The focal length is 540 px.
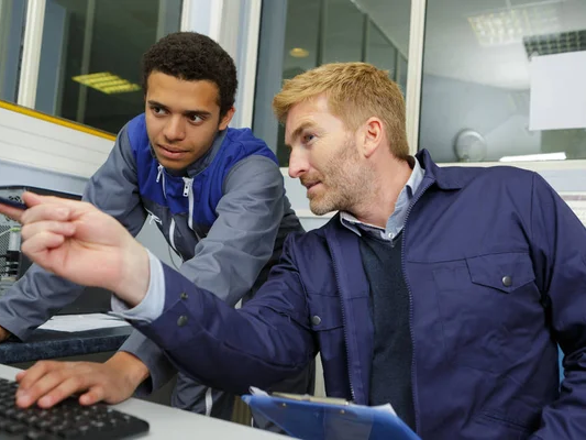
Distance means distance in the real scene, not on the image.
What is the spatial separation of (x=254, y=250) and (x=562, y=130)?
4.59 feet

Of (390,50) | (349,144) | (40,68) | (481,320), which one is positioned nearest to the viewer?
(481,320)

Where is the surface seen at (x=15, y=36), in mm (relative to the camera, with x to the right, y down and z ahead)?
(-985, -651, 1894)

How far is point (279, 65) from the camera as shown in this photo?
2.58 meters

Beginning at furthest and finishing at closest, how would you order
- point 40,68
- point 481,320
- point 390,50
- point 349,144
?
point 390,50
point 40,68
point 349,144
point 481,320

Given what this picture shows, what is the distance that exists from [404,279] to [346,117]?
39cm

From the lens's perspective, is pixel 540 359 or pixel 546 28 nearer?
pixel 540 359

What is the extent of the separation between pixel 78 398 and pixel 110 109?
2.59 metres

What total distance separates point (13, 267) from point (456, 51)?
1795 mm

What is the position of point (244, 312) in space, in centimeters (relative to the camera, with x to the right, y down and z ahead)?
(-8, 16, 91)

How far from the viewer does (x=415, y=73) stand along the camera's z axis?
7.20 ft

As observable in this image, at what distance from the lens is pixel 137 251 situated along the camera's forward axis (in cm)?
66

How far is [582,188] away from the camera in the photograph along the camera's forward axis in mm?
1798

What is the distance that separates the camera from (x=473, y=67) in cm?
214

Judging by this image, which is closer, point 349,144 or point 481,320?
point 481,320

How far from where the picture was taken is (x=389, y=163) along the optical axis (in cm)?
121

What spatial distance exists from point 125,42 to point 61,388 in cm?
460

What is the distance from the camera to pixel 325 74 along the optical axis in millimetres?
1211

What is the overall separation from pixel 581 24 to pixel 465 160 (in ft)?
2.04

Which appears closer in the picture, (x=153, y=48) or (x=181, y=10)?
(x=153, y=48)

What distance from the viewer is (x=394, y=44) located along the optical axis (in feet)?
7.59

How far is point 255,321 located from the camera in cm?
90

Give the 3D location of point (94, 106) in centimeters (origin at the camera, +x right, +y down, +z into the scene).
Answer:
(-103, -59, 276)
